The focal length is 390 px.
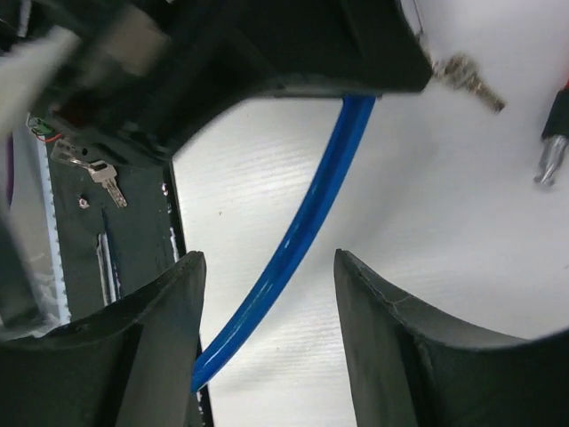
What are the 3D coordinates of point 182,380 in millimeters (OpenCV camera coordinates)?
(-29, 47, 106)

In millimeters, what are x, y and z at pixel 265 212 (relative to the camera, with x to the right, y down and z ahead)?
(-13, -1, 258)

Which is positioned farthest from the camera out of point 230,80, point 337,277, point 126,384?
point 337,277

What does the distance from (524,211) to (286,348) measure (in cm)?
16.0

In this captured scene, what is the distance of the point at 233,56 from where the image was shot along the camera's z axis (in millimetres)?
96

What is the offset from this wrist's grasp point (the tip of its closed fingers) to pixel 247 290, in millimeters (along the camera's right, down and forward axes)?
(-19, 35, 112)

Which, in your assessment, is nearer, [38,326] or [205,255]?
[38,326]

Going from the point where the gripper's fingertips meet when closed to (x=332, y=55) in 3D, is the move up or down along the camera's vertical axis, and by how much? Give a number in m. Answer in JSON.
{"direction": "up", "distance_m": 0.067}

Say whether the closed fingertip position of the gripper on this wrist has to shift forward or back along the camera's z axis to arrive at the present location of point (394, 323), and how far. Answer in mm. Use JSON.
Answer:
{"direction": "back", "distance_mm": 70}

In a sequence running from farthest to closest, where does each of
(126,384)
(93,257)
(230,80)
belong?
(93,257), (230,80), (126,384)

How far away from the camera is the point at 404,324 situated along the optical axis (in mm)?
78

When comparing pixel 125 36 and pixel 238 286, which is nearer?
pixel 125 36

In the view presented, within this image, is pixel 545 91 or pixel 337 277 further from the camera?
pixel 545 91

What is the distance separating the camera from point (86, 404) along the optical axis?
0.057 metres

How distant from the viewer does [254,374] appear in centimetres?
25.8

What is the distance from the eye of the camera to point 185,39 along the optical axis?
0.261ft

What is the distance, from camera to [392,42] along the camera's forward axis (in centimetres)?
14.1

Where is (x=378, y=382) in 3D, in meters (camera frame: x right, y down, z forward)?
(0.021, 0.038, 0.087)

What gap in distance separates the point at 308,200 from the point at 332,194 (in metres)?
0.010

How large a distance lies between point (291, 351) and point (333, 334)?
3.2 cm

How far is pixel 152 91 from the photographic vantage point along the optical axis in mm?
78

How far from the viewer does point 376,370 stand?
8.9 centimetres

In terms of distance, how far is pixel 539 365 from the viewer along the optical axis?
0.131 feet

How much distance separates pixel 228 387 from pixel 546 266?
0.209m

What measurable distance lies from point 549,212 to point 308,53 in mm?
164

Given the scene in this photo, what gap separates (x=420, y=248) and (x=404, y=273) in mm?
17

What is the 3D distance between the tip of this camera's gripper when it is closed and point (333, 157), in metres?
0.046
